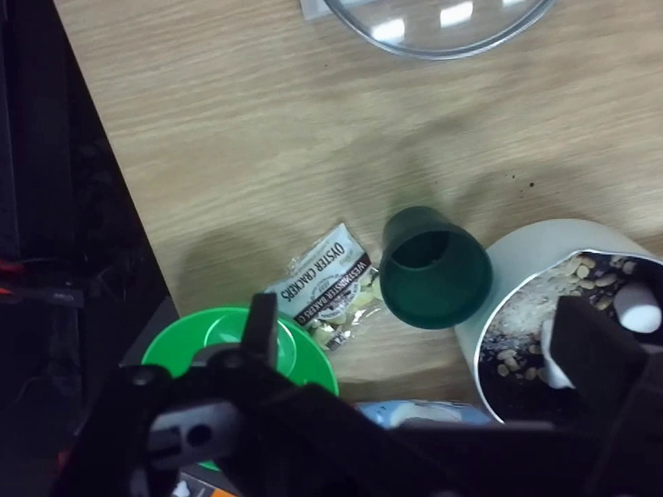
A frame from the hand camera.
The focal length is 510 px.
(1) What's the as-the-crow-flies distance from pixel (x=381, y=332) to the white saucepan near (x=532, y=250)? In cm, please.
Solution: About 15.0 centimetres.
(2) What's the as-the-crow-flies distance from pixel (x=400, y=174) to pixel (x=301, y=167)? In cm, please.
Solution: About 7.8 centimetres.
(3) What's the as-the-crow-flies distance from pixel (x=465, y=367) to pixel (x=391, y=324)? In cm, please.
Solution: About 8.2 centimetres.
